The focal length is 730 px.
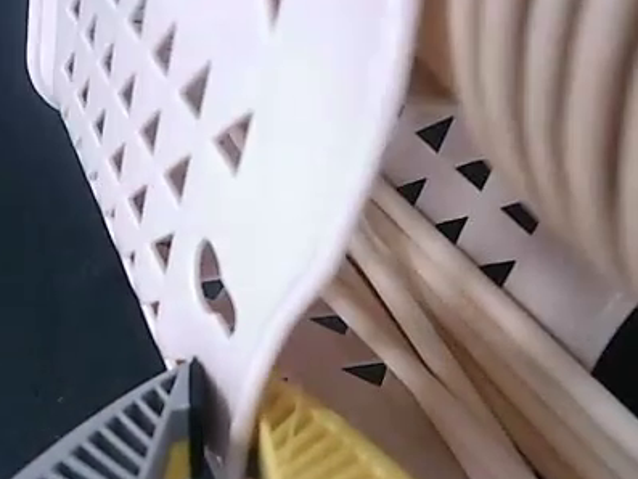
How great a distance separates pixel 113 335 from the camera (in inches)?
9.45

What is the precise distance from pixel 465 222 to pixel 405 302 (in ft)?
0.090

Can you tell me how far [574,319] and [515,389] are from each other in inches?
0.88

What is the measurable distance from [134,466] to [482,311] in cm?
10.6

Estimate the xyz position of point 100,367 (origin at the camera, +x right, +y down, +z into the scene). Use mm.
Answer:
(-73, 43, 236)

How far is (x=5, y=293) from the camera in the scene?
267 millimetres

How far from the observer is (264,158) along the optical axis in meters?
0.116

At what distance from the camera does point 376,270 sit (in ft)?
0.648

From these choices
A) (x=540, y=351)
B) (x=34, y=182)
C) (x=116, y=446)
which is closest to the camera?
(x=116, y=446)

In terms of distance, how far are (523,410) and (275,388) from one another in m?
0.073

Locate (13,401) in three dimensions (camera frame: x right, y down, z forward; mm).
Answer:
(-106, 56, 244)

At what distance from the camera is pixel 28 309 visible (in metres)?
0.259

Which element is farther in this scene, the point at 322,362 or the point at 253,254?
the point at 322,362

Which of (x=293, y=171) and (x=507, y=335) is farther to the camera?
(x=507, y=335)

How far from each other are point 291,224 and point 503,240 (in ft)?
0.320

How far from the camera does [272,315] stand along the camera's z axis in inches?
4.45

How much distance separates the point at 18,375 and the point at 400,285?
14.2 cm

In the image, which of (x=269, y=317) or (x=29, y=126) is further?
(x=29, y=126)

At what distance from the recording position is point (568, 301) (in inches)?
7.15

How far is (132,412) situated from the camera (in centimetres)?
11.2

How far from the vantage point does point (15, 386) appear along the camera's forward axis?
24.6 cm

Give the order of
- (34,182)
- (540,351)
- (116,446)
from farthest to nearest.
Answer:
(34,182), (540,351), (116,446)

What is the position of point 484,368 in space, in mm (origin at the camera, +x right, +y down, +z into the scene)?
(39, 31, 179)
